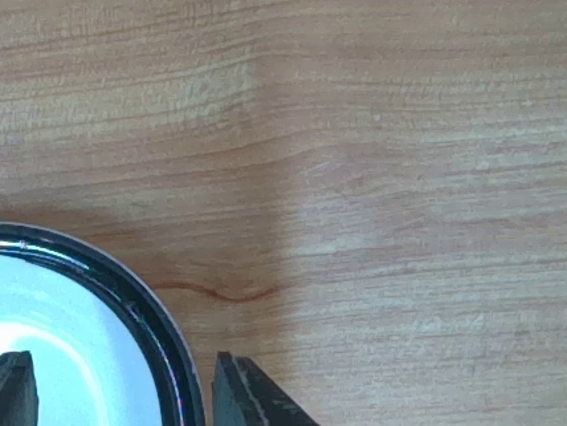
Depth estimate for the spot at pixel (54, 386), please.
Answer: The camera is separated from the spot at pixel (54, 386) by 7 in.
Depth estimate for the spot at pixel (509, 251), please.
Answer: The camera is separated from the spot at pixel (509, 251) by 8 in.
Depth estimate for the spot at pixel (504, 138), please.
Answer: The camera is separated from the spot at pixel (504, 138) by 8 in.
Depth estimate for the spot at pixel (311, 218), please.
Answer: The camera is separated from the spot at pixel (311, 218) by 7 in.
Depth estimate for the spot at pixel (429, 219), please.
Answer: The camera is separated from the spot at pixel (429, 219) by 8 in.
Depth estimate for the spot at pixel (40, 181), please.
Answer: The camera is separated from the spot at pixel (40, 181) by 7 in.
